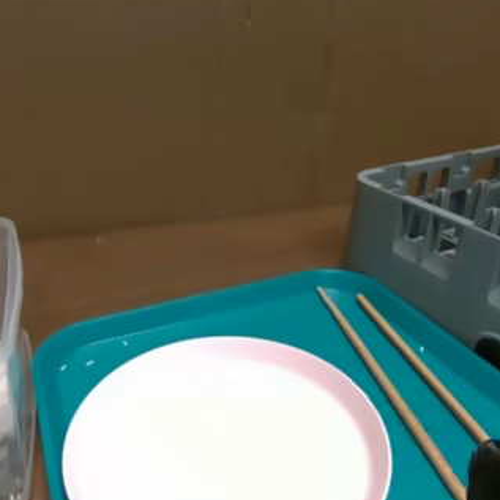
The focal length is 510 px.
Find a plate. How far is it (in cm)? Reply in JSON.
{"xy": [227, 459], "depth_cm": 30.3}
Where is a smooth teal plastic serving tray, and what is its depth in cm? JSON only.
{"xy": [273, 309], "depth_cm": 45.1}
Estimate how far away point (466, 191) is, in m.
0.545
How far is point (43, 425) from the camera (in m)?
0.313
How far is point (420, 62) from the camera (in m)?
0.624
